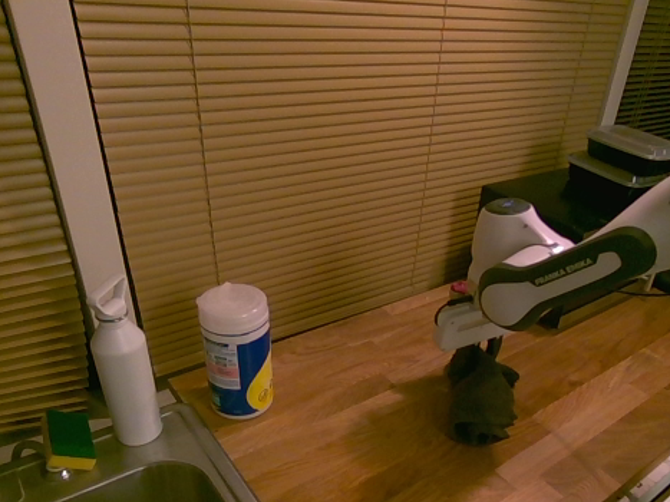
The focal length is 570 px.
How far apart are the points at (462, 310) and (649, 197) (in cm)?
35.2
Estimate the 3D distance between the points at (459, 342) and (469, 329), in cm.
2.8
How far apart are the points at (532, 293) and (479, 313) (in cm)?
20.6
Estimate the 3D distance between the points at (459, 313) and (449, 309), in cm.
1.8
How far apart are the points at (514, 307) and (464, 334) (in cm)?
20.6
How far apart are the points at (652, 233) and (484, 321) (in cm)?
36.5
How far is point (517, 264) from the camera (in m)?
0.770
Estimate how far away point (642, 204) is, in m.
0.650
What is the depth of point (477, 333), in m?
0.965
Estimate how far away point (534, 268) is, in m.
0.725
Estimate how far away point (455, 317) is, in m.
0.920
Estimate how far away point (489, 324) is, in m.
0.966
